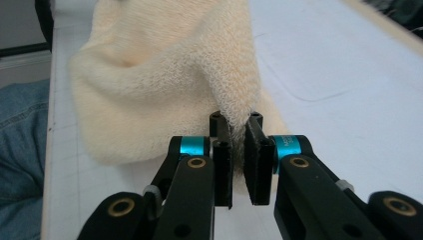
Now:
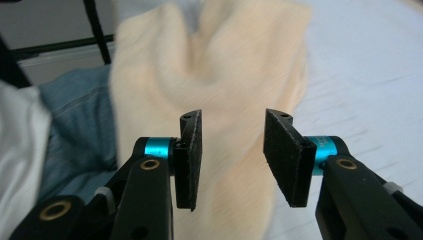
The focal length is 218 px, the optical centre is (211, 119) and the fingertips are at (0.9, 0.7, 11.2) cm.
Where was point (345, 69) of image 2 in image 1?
[290, 83]
